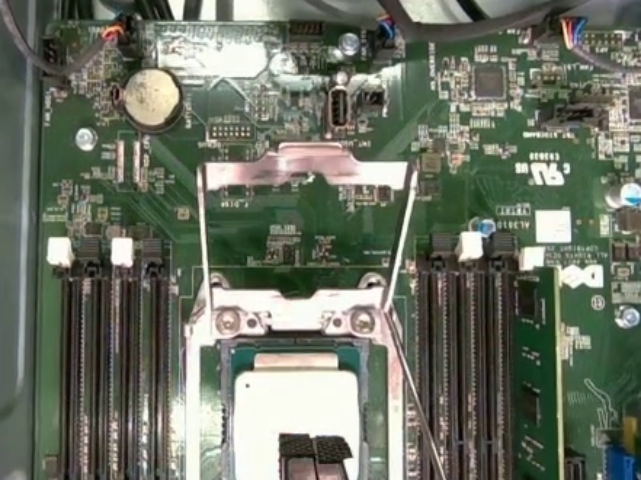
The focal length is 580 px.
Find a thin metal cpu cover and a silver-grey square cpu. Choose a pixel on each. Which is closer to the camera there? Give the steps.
Thin metal cpu cover: at (305, 165), depth ≈ 15.7 cm
Silver-grey square cpu: at (298, 402), depth ≈ 19.3 cm
Compare the depths: 15.7 < 19.3
Answer: thin metal cpu cover
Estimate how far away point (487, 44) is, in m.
0.212
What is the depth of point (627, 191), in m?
0.201
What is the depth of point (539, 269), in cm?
18.3
